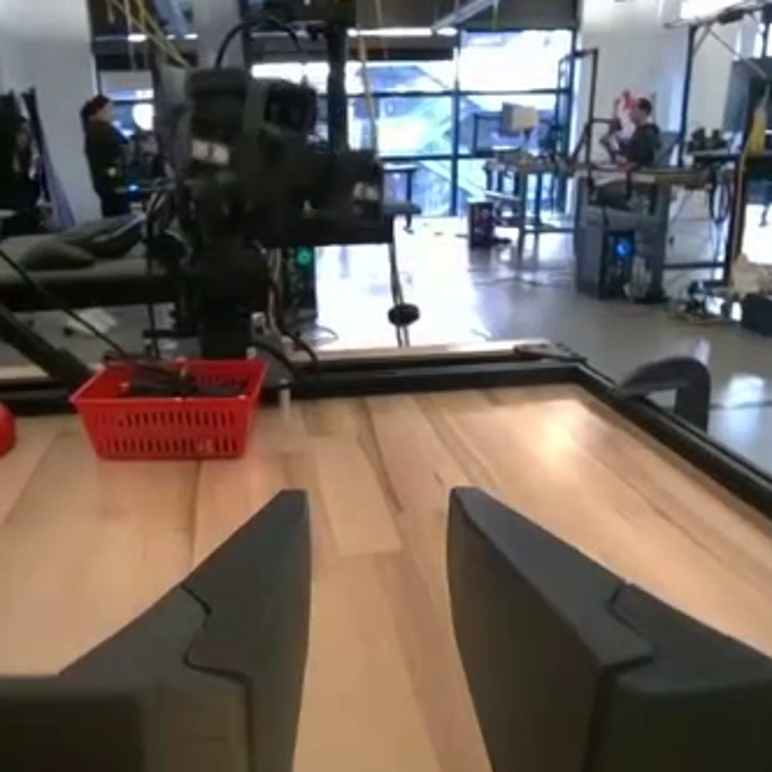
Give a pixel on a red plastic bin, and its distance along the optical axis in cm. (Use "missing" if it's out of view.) (x=173, y=422), 60.7 centimetres
